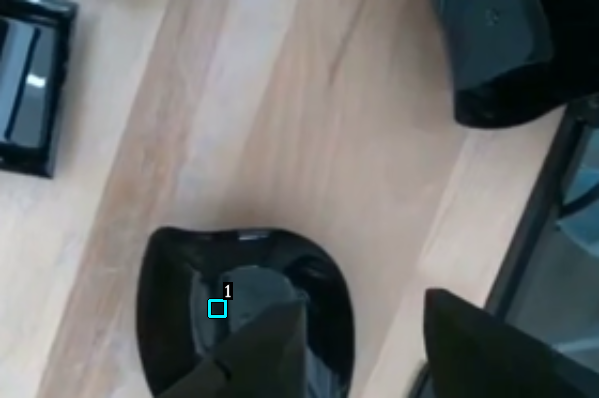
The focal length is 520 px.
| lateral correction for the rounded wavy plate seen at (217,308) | Left |
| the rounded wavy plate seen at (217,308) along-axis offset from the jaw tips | 2.9 inches |
